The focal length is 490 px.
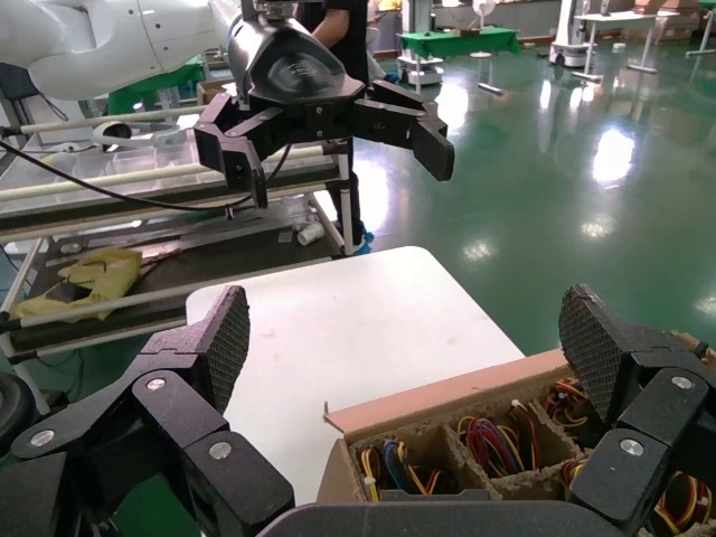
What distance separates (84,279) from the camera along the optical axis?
1.47 m

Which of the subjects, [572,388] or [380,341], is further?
[380,341]

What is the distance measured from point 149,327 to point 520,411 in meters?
1.25

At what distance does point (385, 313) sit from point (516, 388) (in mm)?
524

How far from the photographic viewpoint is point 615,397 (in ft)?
0.37

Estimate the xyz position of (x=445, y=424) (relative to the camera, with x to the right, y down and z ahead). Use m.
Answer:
(0.078, 0.139, 0.431)

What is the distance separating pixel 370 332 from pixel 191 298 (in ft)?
1.33

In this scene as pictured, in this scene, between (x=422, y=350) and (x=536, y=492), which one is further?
(x=422, y=350)

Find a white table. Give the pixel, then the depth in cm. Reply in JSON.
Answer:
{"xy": [340, 324], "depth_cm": 94.9}

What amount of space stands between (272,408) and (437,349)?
1.009 feet

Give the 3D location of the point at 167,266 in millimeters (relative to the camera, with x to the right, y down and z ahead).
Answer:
(-620, -5, 1602)

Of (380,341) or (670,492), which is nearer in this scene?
(670,492)

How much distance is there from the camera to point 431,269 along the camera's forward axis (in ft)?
3.60

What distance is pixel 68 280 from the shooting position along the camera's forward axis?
1482 millimetres

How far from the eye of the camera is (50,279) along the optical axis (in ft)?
5.02

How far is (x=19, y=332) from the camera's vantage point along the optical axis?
139.8 centimetres

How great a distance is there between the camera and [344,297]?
1.02 metres

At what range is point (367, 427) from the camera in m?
0.42
